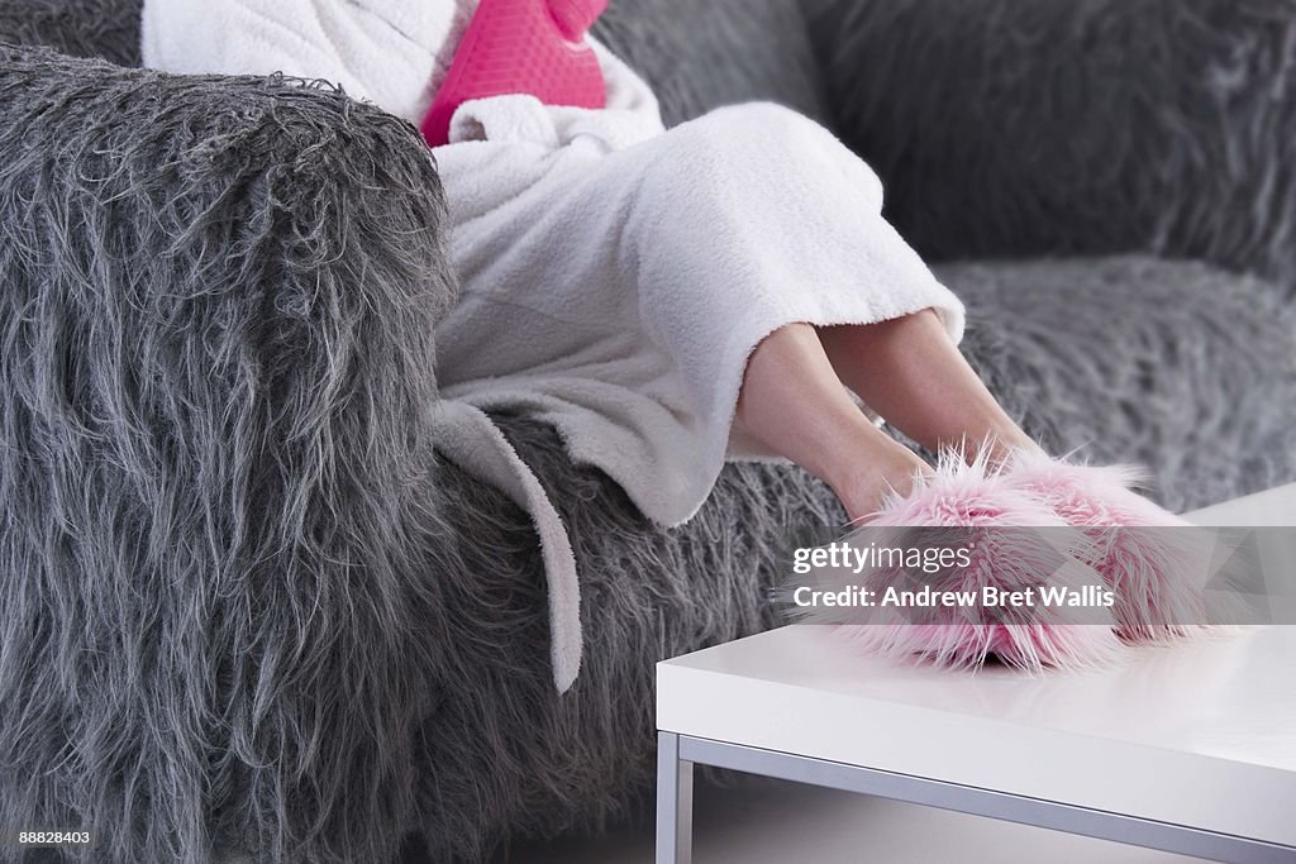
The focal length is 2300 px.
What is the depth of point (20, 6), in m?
2.475
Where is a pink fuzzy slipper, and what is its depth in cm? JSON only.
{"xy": [986, 566], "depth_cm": 181.6}
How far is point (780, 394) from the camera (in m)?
2.105
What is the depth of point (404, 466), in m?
2.000
